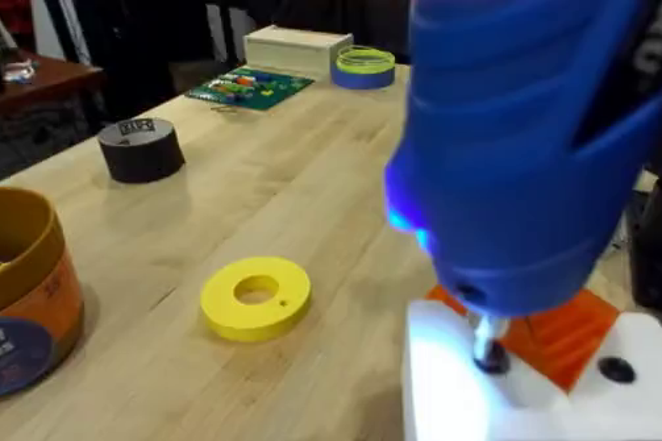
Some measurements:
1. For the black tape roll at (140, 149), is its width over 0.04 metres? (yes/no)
Yes
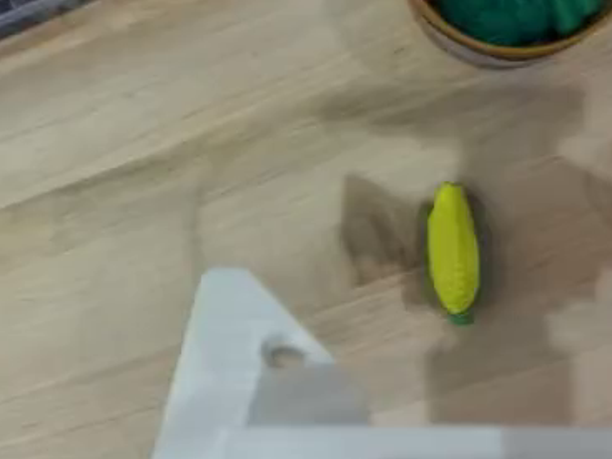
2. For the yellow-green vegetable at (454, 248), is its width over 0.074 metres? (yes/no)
No
